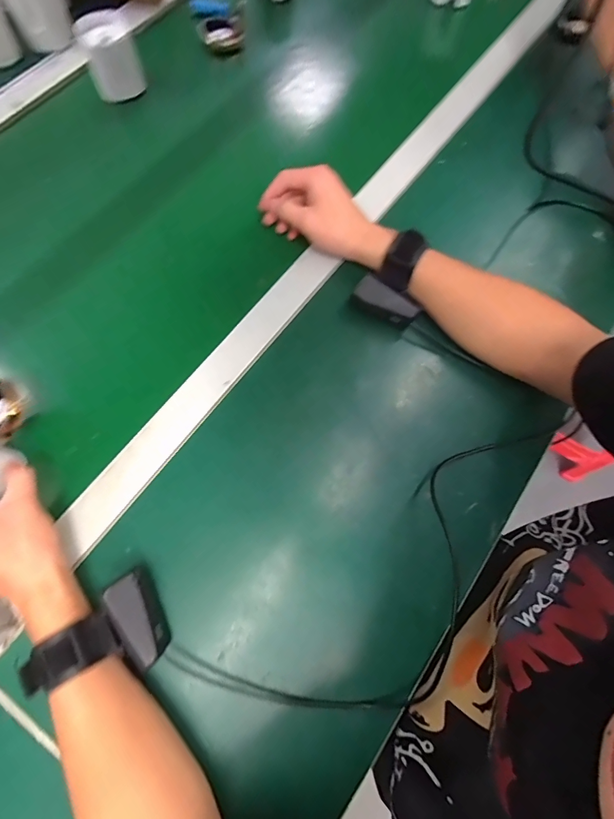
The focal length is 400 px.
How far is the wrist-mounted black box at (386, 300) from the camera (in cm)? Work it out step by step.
Opposite edges: (356, 285), (413, 321)
Actual span ≈ 7.2 cm
Span in pixels = √((413 - 356)² + (321 - 285)²) = 67 px
Distance = focal length · actual span / span in pixels = 400 · 7.2 / 67 = 43.0 cm
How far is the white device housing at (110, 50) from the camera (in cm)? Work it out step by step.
Opposite edges: (93, 11), (128, 101)
Actual span ≈ 12.4 cm
Span in pixels = √((128 - 93)² + (101 - 11)²) = 97 px
Distance = focal length · actual span / span in pixels = 400 · 12.4 / 97 = 51.1 cm
